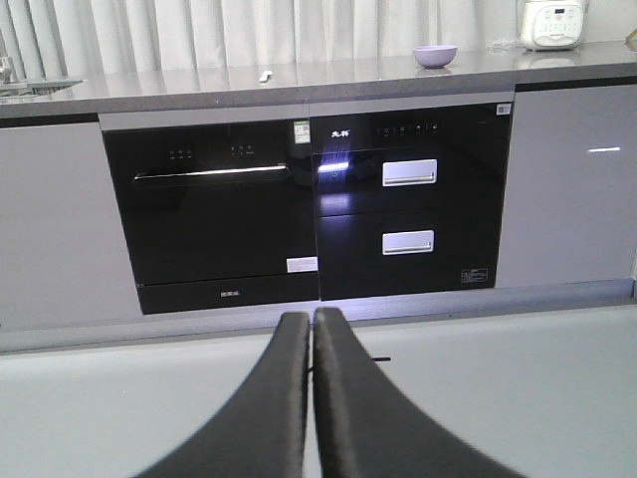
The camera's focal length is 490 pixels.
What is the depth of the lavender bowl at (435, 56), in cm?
140.9
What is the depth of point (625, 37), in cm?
194.3
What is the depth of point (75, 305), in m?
1.586
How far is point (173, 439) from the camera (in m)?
1.260
